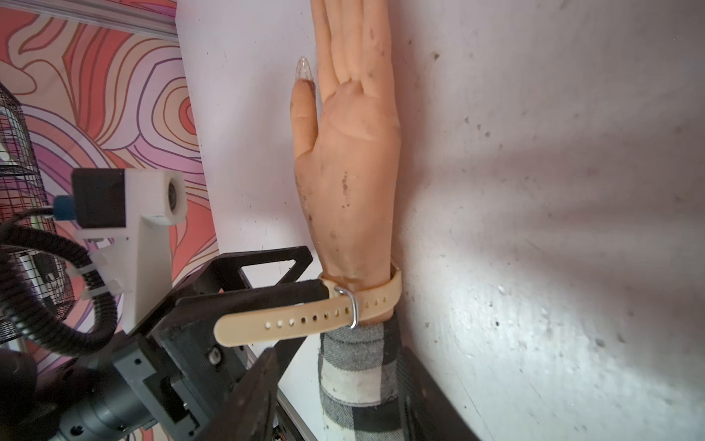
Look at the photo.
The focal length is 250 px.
Q: Could you work out how far sideways the hand must move to line up with the strap at (297, 320)? Roughly is fine.
A: 1 in left, roughly.
Q: If we only count the gripper's forward direction, how far is the strap at (297, 320) from the fingertips? Roughly is fine.
A: Around 1 in to go.
Q: Gripper pointing at the small metal buckle at (339, 290) with under 0.75 in of offset from its axis?
A: Yes.
Q: Report the depth value at the small metal buckle at (339, 290). Roughly is fine.
A: Depth: 6 in.
